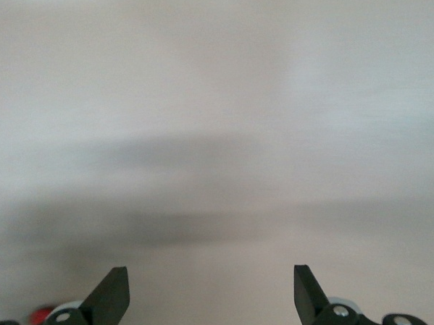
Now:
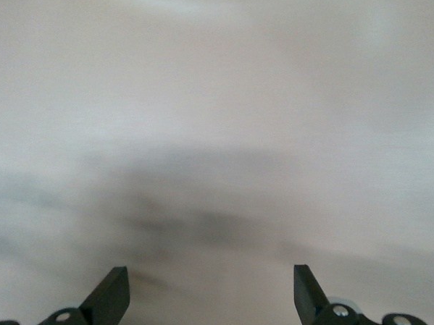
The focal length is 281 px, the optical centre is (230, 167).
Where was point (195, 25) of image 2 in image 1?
[64, 10]
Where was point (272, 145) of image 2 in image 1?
[164, 113]
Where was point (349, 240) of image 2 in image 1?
[246, 182]
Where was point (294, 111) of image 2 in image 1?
[176, 78]
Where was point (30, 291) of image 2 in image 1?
out of view
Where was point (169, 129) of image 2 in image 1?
[65, 117]
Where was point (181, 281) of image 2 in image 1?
[113, 255]
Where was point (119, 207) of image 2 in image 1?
[36, 202]
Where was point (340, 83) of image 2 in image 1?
[210, 45]
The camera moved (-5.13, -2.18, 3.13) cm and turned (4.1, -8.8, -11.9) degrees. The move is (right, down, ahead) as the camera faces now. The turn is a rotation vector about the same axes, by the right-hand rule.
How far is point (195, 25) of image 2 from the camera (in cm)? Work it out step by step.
Match in image 1: (64, 10)
Lens distortion: small
With the camera's turn undone = (64, 10) rotated by (-4.1, 8.8, 11.9) degrees = (152, 21)
Shift in x = 152 - 195 = -43 px
Pixels from centre = 152 - 230 = -78 px
Depth = (focal length * move right - pixels from centre * move ahead) / shift = (281 * (-5.13) - (-78) * 3.13) / (-43) = (-1441.53 - (-244.14)) / (-43) = -1197.39 / (-43) = 27.8 cm
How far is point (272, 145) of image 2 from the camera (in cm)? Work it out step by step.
Match in image 1: (164, 113)
Lens distortion: small
With the camera's turn undone = (164, 113) rotated by (-4.1, 8.8, 11.9) degrees = (219, 127)
Shift in x = 219 - 272 = -53 px
Pixels from centre = 219 - 230 = -11 px
Depth = (focal length * move right - pixels from centre * move ahead) / shift = (281 * (-5.13) - (-11) * 3.13) / (-53) = (-1441.53 - (-34.43)) / (-53) = -1407.1 / (-53) = 26.5 cm
